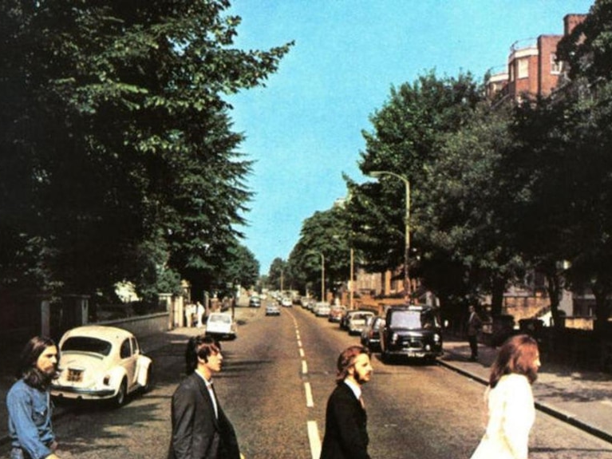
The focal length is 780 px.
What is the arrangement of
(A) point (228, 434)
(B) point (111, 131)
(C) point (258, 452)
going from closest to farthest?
(A) point (228, 434) < (C) point (258, 452) < (B) point (111, 131)

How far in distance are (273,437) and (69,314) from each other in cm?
1938

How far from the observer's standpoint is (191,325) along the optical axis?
58.5 metres

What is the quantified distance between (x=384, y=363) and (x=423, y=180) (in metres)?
19.5

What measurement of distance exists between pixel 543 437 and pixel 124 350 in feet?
31.5

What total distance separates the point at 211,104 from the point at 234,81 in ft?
3.02

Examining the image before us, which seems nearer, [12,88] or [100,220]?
[12,88]

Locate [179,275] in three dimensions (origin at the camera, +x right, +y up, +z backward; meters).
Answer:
(-9.01, -3.31, -55.46)

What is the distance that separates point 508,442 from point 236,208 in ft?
162

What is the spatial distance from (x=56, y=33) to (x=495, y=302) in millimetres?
29627

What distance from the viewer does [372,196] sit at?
50.1m

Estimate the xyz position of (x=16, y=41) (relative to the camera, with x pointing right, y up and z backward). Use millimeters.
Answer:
(-5416, 3506, -14470)

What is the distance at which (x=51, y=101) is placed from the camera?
51.7 feet

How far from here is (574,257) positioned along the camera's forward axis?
2296 cm

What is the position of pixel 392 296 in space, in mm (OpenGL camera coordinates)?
(8638, -6721, -78210)

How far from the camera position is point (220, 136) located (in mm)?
52477

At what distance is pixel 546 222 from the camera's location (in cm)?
2393

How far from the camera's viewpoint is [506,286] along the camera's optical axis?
46.7 m

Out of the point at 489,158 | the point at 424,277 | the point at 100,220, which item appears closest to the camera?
the point at 100,220

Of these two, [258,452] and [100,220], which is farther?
[100,220]

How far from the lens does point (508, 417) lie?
193 inches

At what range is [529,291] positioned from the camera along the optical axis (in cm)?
5975

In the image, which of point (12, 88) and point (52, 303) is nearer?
point (12, 88)
